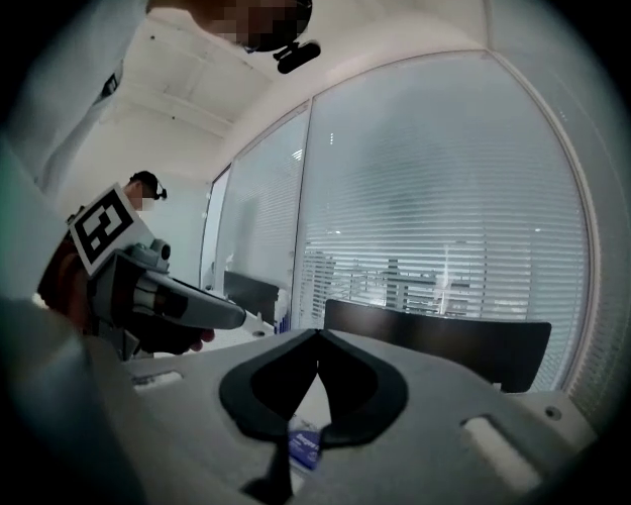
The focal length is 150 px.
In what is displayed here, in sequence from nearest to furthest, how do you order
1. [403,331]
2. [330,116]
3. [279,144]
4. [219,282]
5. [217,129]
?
[403,331] < [330,116] < [279,144] < [219,282] < [217,129]

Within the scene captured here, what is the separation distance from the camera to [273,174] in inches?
36.85

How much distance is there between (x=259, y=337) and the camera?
65.8 centimetres

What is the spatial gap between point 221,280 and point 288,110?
1.592m

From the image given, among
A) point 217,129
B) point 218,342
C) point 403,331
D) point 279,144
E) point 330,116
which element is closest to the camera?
point 403,331

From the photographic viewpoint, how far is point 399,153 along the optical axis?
46.5 cm

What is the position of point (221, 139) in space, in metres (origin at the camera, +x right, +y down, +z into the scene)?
(-1.589, -1.884, 1.977)

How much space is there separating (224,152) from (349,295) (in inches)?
96.85

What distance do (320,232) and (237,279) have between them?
0.774 meters

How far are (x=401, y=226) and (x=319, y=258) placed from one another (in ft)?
1.134

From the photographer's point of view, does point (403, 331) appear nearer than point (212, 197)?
Yes

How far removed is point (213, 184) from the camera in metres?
1.971

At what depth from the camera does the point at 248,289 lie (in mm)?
953

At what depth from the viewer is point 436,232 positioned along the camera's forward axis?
38.8cm

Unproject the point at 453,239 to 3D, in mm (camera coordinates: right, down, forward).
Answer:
(407, -36, 355)

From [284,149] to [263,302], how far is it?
38.82 inches

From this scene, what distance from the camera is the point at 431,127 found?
1.259 ft

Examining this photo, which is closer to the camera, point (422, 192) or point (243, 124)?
point (422, 192)

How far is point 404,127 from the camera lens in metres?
0.449

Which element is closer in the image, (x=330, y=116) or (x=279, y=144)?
(x=330, y=116)

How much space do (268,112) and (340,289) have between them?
1.732 m

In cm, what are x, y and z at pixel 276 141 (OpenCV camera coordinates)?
(-29.8, -82.6, 97.4)

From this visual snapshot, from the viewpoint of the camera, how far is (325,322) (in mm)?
566
